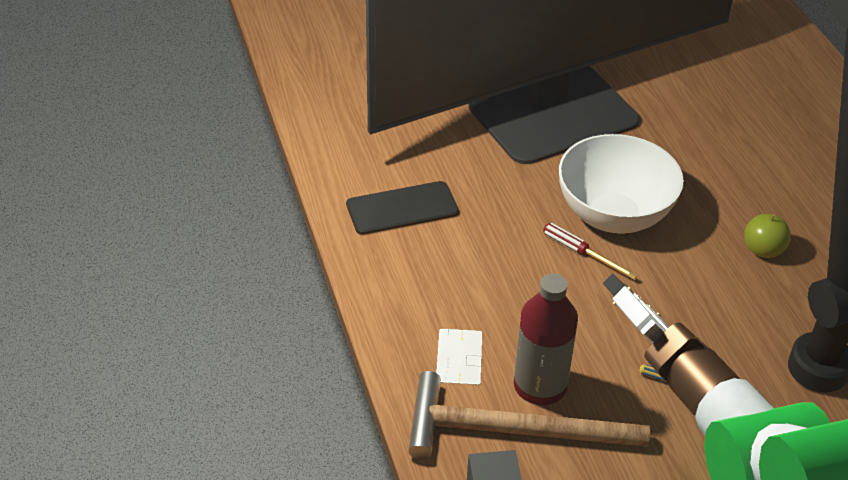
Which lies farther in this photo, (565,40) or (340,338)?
(340,338)

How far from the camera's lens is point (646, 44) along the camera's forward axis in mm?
1899

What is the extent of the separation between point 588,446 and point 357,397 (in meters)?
0.943

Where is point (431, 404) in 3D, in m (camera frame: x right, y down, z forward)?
(0.009, 0.193, 1.479)

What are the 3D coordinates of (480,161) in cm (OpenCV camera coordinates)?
(8.2, -11.4, 182.6)

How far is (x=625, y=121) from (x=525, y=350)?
1.807 ft

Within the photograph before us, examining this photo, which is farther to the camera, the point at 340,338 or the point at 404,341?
the point at 340,338

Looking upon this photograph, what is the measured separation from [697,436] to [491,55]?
0.604 m

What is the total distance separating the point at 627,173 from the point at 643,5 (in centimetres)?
25.6

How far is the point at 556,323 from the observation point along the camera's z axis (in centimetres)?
142.1

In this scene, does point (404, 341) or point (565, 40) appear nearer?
point (404, 341)

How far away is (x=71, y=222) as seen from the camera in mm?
2676

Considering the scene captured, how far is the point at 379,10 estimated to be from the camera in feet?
5.281

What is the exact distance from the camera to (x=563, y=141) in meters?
1.846

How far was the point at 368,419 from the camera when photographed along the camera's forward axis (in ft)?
7.619

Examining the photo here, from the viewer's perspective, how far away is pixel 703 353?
110.6 centimetres

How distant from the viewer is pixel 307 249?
263.2 centimetres
